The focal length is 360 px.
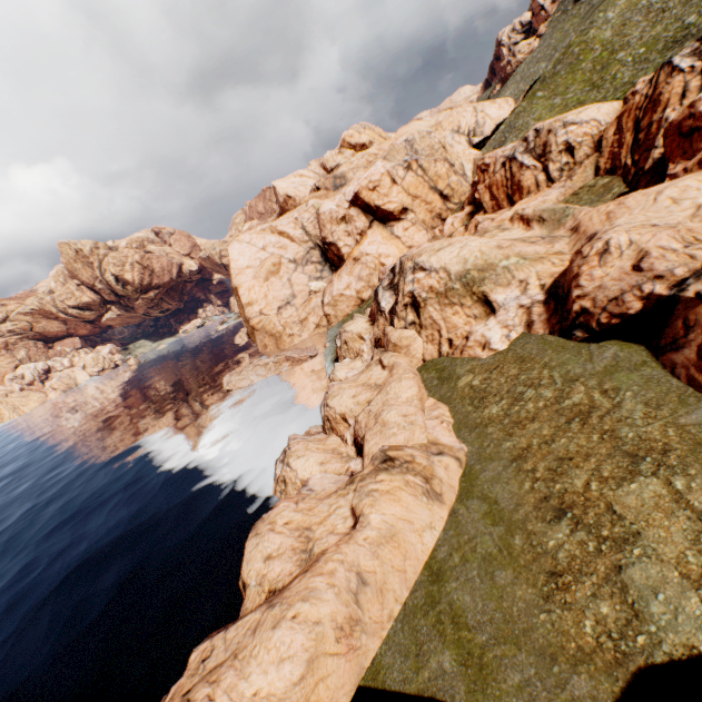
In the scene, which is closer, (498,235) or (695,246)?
(695,246)

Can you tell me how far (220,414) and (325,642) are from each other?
3504cm

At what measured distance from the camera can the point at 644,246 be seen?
15322 millimetres

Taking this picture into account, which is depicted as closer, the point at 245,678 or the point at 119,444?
the point at 245,678

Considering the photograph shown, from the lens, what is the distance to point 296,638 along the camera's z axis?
868cm

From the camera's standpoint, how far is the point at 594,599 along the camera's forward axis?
30.8 feet

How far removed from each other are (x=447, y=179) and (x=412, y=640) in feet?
210

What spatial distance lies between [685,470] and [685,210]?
1364cm

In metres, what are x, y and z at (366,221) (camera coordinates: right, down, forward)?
(2.59, -21.88, 60.01)

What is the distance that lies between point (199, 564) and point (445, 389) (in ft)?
56.2

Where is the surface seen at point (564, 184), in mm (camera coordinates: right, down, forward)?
(21425, -16808, 35764)

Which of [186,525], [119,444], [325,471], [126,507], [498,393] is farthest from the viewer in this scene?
[119,444]

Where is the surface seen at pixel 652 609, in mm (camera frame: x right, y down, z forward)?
(7192, 6150, 8576)

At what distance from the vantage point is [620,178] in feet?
99.9

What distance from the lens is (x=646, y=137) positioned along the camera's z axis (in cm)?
2801

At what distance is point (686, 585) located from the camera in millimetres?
8546

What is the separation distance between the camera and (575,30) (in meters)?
78.8

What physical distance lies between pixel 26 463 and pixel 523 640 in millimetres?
72111

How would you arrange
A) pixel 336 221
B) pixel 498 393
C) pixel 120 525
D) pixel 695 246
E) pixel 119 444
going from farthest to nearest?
pixel 336 221 → pixel 119 444 → pixel 120 525 → pixel 498 393 → pixel 695 246

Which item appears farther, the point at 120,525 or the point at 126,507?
the point at 126,507

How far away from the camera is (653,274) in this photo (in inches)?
559

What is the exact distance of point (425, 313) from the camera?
1021 inches

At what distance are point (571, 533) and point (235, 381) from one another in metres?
42.3
